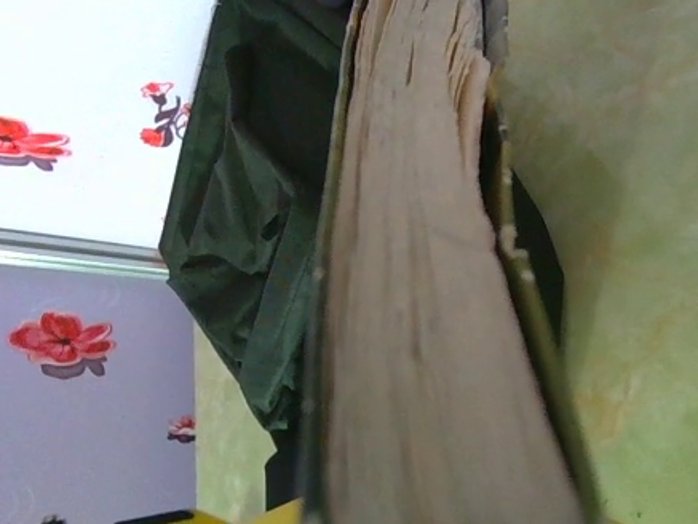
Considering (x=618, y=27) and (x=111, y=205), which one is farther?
(x=111, y=205)

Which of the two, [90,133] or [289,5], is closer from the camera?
[289,5]

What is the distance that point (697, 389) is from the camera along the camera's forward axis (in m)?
0.232

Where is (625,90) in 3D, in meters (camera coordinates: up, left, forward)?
(0.081, -0.129, 0.278)

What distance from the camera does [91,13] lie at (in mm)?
530

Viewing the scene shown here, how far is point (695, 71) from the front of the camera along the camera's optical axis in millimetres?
248

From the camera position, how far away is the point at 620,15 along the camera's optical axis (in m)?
0.286

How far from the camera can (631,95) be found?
0.275 m

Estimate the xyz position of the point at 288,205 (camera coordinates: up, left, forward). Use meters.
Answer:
(0.036, 0.038, 0.402)

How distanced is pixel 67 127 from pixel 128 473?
1.375 ft

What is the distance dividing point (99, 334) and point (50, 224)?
0.153 meters

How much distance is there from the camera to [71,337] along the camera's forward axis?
0.827 m

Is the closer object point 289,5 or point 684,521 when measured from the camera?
point 684,521

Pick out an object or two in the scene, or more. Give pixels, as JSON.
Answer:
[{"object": "book", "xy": [422, 286]}]

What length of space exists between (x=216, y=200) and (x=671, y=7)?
339mm

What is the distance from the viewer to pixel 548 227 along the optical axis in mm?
311

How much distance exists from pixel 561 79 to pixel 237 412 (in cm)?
48.2

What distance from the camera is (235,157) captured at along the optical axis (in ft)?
1.480
